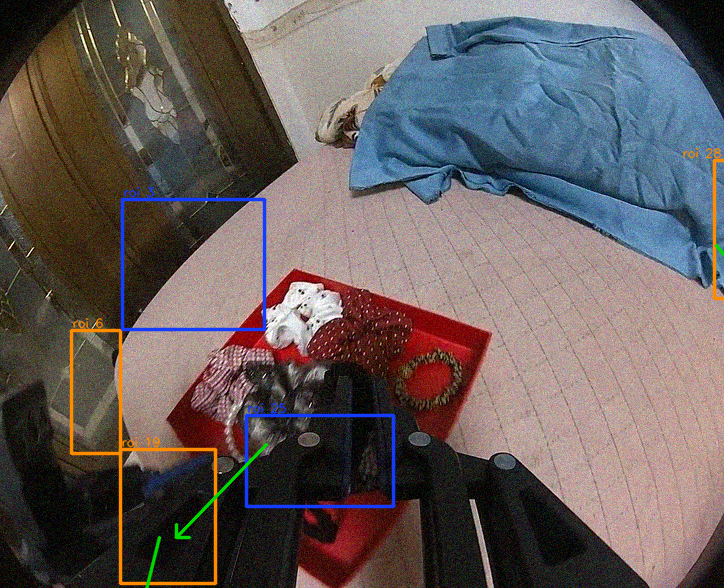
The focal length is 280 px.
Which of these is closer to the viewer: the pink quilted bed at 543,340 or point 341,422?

Point 341,422.

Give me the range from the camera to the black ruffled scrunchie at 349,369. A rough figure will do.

Approximately 14 cm.

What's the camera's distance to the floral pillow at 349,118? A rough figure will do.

Approximately 54 cm.

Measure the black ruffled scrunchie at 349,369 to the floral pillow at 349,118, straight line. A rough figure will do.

Approximately 63 cm.

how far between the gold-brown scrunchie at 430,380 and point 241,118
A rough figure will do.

Approximately 110 cm.

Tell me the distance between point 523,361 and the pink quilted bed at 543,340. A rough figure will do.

Approximately 3 cm.

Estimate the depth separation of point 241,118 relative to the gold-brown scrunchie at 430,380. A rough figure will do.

Approximately 56 cm.

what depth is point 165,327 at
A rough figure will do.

Approximately 41 cm.

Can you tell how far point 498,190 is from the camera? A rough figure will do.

Approximately 39 cm.

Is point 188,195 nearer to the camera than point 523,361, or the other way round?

Point 523,361.

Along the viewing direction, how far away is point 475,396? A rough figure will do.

Approximately 22 cm.

